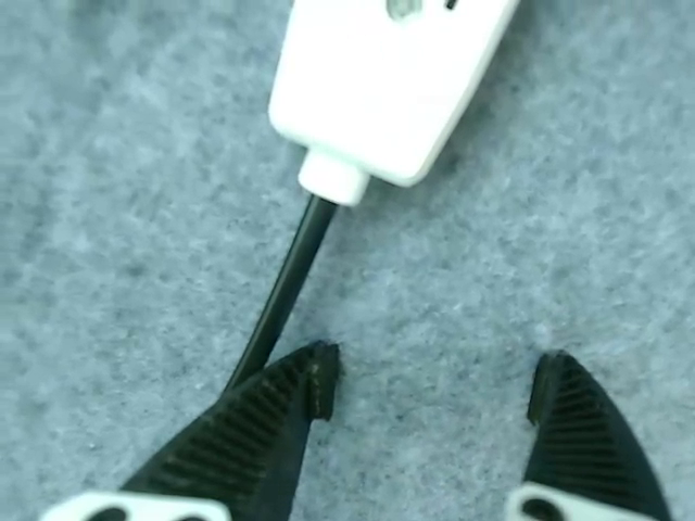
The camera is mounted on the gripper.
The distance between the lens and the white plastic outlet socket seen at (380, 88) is 10.0 cm.
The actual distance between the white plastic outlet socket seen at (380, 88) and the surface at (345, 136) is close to 1.2 cm.
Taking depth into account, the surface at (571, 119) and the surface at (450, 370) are 7.8 cm apart.
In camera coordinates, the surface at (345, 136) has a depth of 10.4 cm.
